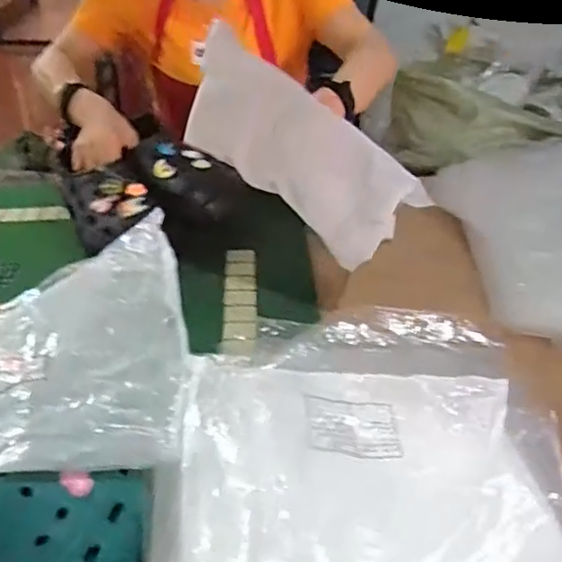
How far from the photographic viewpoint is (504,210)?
0.806 m

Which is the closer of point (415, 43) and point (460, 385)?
point (460, 385)

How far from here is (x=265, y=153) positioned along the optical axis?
0.690 metres

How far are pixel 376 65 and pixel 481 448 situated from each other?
1.852ft

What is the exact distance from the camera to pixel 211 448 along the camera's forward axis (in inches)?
18.13

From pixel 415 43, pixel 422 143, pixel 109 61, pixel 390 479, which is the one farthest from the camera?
pixel 415 43

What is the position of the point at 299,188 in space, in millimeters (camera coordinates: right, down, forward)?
(21, -105, 683)

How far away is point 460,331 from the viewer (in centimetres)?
63.9

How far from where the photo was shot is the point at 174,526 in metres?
0.434

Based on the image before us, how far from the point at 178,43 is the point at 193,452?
0.735 metres

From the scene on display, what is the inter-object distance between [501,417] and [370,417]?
110 millimetres

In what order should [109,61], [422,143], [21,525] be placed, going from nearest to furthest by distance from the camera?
1. [21,525]
2. [422,143]
3. [109,61]

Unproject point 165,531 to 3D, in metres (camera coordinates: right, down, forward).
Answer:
(-0.085, 0.184, 0.439)

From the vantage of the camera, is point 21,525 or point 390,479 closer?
point 21,525

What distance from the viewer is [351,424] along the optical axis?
0.499 m

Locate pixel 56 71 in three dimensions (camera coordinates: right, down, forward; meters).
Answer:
(-0.354, -0.330, 0.942)

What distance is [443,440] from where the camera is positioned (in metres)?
0.496

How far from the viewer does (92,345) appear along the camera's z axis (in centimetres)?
51.7

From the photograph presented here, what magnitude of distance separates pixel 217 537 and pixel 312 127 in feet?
1.371

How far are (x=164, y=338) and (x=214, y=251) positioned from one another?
0.864 ft

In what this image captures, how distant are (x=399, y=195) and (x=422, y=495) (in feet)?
0.992

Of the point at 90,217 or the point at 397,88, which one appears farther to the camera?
the point at 397,88

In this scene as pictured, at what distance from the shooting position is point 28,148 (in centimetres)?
138.4
